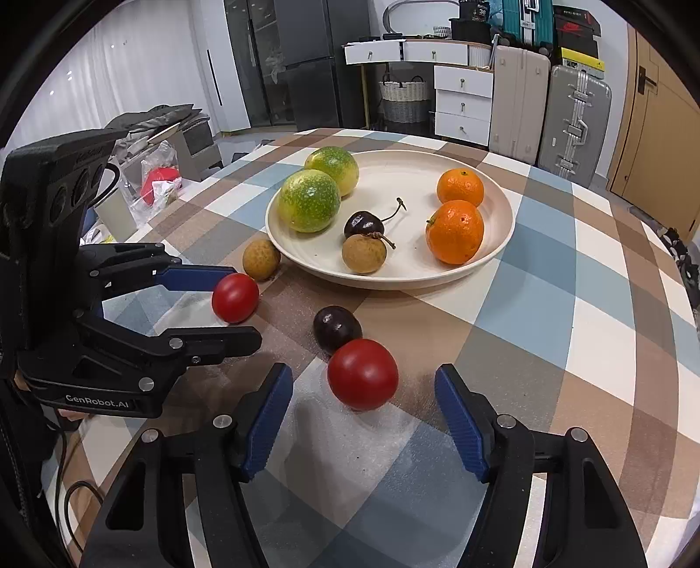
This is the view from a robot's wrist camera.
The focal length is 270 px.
- the dark plum-like fruit at 337,329 depth: 14 cm
- depth at the spot at pixel 391,96: 154 cm
- range the spot at pixel 177,332 to the dark plum-like fruit at 337,329: 8 cm
- Distance (the spot at pixel 399,91, the spot at pixel 464,440): 212 cm
